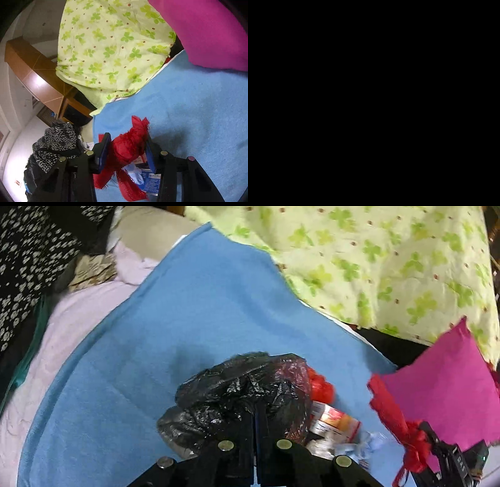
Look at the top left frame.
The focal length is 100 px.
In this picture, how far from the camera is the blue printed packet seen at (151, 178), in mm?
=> Its depth is about 146mm.
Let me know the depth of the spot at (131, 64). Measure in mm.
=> The camera is 662mm from the spot at (131, 64).
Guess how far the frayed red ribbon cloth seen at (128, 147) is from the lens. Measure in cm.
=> Depth: 10.4cm.
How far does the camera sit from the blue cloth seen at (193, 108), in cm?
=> Depth: 19.9cm.
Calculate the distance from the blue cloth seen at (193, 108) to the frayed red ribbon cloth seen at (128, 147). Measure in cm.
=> Approximately 20.0cm.
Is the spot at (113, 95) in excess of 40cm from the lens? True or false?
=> True.
